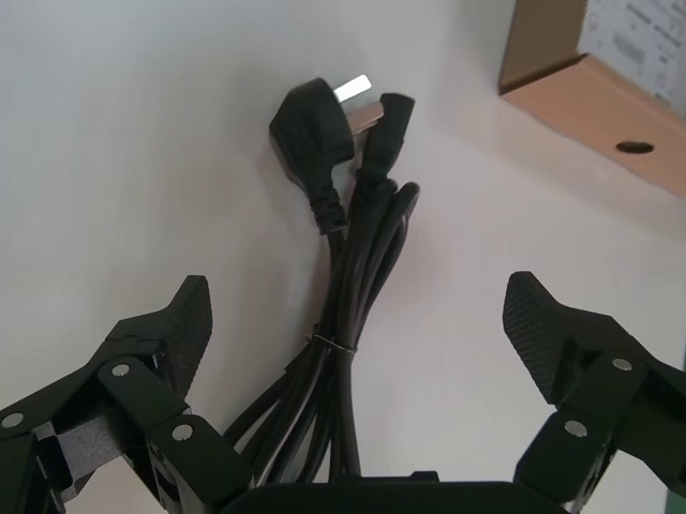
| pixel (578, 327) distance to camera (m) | 0.118 |
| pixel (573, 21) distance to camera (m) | 0.219 |
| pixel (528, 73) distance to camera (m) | 0.238 |
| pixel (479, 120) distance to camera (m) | 0.250 |
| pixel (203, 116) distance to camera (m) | 0.180 |
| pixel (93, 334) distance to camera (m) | 0.161 |
